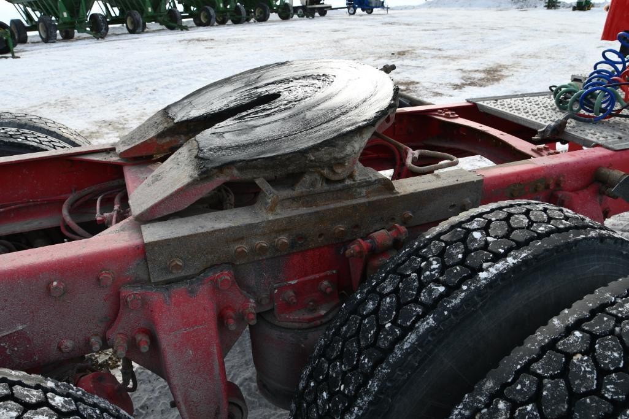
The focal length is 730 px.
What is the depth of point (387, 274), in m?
1.720
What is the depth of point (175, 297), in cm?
170.4
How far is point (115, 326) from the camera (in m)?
1.708
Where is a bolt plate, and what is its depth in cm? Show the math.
Location: (306, 297)
Opposite edges: (275, 310), (337, 286)
Apparent span = sqrt((337 - 275)**2 + (310 - 286)**2) = 66 px
Real span ~ 17.5 cm
Depth = focal length * real span / apparent span = 730 * 17.5 / 66 = 193.6 cm
